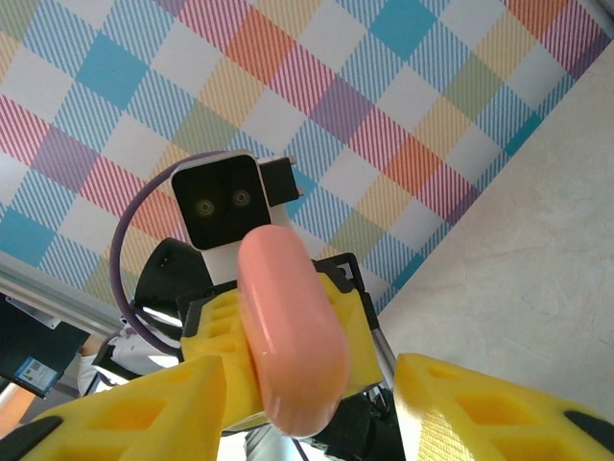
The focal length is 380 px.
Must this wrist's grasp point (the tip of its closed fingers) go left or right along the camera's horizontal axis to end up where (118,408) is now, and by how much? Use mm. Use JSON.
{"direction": "left", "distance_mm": 36}

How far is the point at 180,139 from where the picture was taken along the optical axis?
65.8cm

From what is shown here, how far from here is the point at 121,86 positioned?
62.0cm

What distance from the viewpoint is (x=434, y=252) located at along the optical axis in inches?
28.25

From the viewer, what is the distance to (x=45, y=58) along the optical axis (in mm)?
594

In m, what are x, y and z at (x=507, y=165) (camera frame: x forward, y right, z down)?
(0.671, 0.368, -0.118)

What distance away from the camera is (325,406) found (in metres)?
0.09

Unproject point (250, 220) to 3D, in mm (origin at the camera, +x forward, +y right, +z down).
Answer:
(184, -25, -6)

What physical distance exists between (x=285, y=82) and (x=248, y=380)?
616 millimetres

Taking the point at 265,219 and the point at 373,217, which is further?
the point at 373,217

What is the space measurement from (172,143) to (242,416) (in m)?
0.63

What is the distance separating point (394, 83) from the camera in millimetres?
666

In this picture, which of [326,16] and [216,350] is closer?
[216,350]

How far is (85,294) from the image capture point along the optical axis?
733 millimetres

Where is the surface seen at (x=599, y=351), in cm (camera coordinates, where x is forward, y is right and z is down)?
(39.1, 31.0, 12.5)

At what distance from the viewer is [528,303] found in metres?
0.49

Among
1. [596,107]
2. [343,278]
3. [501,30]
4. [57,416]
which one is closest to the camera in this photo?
[57,416]

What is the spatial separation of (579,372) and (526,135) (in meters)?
0.49

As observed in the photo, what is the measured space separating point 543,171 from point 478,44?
255 mm

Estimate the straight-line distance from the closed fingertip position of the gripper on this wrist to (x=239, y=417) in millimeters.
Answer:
26

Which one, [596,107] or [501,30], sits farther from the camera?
[501,30]

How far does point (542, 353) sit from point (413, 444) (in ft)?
1.50

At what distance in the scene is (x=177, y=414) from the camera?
6.4 cm

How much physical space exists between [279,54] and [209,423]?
64.7 centimetres

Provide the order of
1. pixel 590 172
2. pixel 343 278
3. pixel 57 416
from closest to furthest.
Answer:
pixel 57 416 < pixel 343 278 < pixel 590 172

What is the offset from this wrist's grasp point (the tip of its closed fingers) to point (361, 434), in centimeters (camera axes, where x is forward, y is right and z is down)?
(37.7, 7.2, 21.9)

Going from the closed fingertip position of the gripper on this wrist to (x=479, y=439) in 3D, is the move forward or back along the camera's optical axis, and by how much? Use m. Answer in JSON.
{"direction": "back", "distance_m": 0.037}
